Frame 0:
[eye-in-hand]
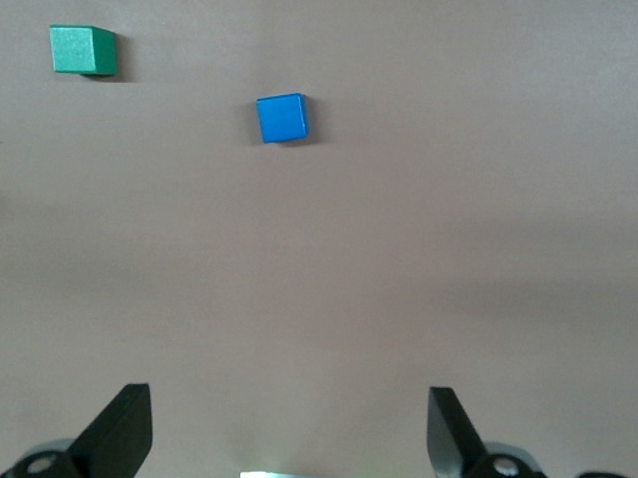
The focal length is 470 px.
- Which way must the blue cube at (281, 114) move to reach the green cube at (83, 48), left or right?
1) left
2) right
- 1)
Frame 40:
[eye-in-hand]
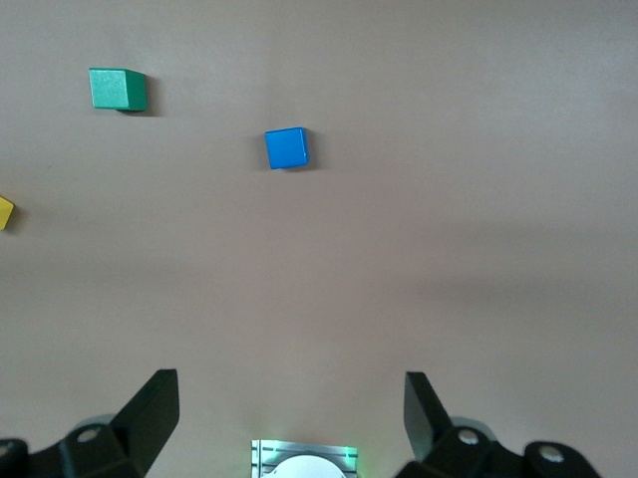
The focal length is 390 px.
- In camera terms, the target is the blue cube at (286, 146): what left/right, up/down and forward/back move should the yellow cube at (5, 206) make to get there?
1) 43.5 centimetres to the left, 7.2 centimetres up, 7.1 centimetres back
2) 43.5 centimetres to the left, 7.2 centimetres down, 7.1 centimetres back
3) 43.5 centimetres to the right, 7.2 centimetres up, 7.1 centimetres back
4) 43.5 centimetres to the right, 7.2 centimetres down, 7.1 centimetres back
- 3)
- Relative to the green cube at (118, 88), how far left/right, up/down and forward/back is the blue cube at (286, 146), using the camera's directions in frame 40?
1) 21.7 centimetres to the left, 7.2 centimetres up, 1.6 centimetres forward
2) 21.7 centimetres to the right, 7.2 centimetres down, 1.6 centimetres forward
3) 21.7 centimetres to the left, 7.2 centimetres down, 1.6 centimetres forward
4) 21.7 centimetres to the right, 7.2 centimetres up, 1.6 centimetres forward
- 2)
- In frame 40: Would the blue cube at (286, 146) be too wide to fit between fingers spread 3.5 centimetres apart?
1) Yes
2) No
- 1)
